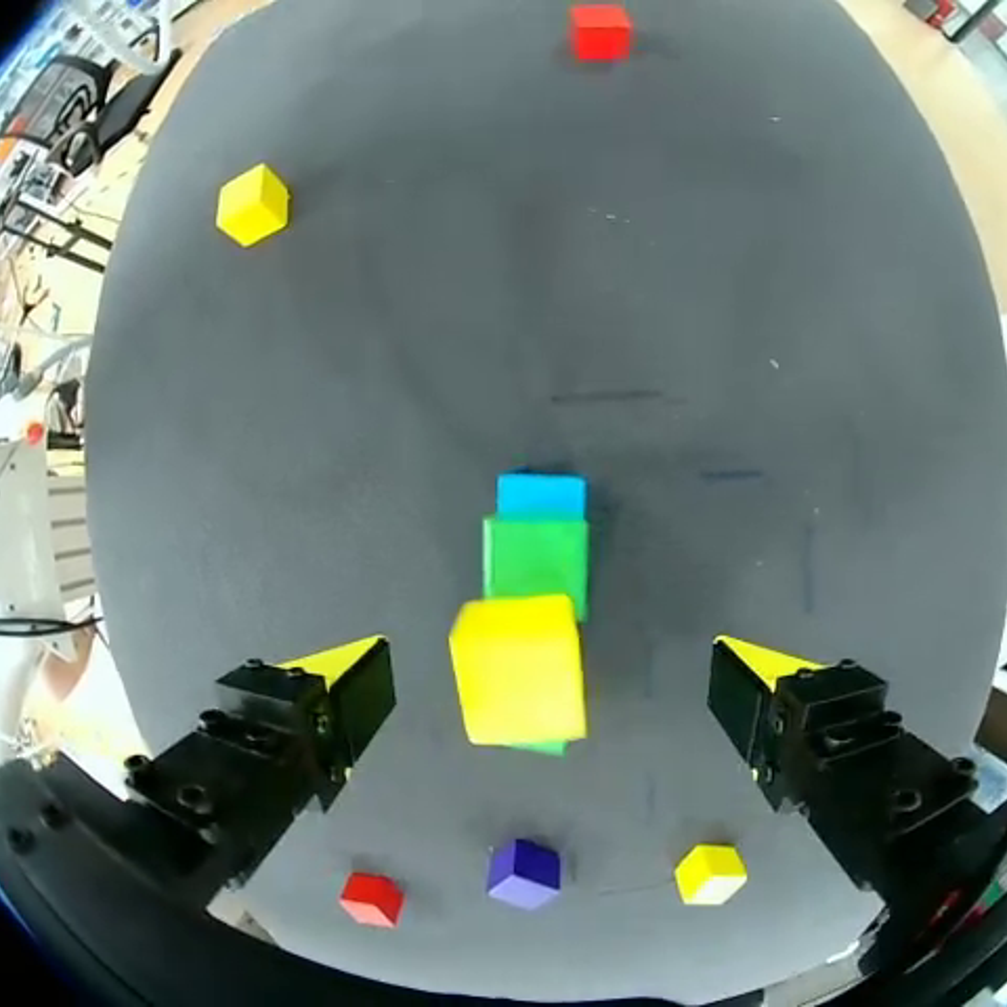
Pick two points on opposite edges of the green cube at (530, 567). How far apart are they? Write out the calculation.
True size ≈ 2.9 cm
Edges: (486, 567), (587, 569)
Apparent size = √((587 − 486)² + (569 − 567)²) = 101 px
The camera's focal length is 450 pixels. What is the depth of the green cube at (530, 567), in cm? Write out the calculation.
Depth = focal length × true size / apparent size = 450 × 2.9 / 101 = 12.9 cm
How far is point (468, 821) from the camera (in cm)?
19.1
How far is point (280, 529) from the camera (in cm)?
18.1
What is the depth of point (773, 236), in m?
0.179
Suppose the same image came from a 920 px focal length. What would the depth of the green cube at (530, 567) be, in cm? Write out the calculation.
Depth = focal length × true size / apparent size = 920 × 2.9 / 101 = 26.4 cm
